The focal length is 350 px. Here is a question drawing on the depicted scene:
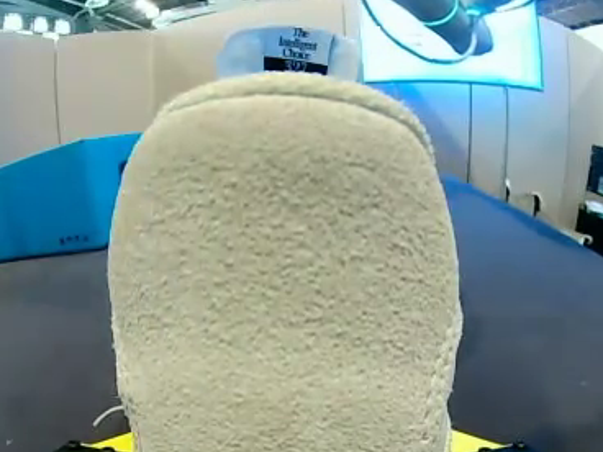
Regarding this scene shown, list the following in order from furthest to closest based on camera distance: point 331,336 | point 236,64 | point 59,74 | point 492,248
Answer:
point 59,74 → point 492,248 → point 236,64 → point 331,336

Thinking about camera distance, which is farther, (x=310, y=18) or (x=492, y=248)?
(x=310, y=18)

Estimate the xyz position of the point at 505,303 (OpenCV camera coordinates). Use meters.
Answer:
(0.155, 0.052, 0.226)

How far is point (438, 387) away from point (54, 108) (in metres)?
2.740

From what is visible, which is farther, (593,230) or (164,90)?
(164,90)

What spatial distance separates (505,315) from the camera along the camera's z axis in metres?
0.210

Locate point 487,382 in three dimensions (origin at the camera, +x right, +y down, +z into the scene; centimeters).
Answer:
(9.8, 7.6, 14.7)

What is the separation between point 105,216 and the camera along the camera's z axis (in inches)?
15.65

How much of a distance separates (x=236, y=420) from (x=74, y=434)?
0.138 meters

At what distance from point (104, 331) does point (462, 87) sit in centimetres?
232.3

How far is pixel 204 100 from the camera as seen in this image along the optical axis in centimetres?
4.9

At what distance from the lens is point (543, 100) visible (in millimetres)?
1828

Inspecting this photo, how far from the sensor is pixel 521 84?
1.377 m

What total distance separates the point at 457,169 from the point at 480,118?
1.266 ft

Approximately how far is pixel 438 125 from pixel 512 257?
1.999 meters

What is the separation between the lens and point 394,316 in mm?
47

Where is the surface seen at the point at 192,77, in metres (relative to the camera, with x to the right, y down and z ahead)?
(-0.818, -1.182, 2.431)

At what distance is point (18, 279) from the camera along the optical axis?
311 mm

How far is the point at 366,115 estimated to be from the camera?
0.049 meters

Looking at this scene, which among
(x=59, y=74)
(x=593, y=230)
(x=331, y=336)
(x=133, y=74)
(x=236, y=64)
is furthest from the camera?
(x=133, y=74)

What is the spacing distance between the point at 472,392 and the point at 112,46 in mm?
2953

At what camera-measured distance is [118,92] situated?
229.7cm

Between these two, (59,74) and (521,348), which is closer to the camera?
(521,348)
